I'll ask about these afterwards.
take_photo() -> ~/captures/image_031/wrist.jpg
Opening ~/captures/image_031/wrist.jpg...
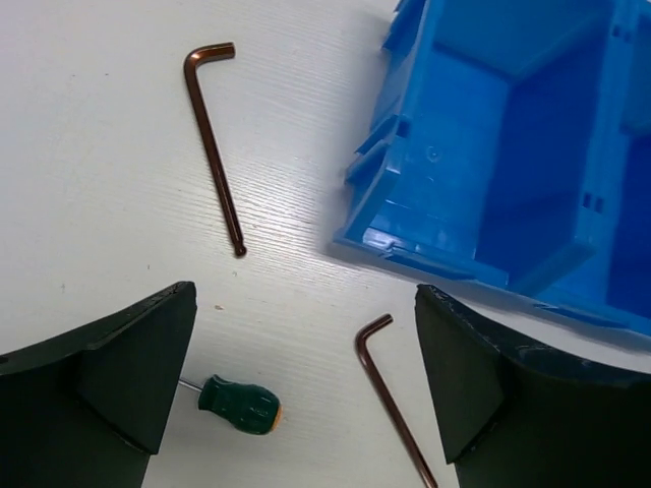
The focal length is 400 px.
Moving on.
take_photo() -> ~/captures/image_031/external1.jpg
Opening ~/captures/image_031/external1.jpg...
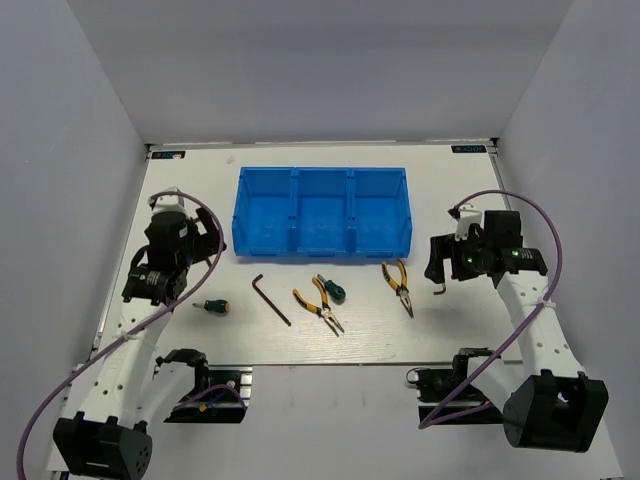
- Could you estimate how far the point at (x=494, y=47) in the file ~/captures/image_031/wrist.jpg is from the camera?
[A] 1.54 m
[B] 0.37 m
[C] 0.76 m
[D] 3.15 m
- B
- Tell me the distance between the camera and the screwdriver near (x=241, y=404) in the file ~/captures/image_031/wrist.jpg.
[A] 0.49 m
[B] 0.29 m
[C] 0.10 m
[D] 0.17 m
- B
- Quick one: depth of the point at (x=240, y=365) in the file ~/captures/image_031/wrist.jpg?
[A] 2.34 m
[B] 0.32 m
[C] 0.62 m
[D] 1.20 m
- B
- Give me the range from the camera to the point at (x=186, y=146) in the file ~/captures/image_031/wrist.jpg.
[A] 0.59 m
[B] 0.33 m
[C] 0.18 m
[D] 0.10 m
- B
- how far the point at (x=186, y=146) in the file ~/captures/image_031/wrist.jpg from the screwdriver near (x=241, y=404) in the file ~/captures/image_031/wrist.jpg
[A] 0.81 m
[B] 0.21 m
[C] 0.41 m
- B
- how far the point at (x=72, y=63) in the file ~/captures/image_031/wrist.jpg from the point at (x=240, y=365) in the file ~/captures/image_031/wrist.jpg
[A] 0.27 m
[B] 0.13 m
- A
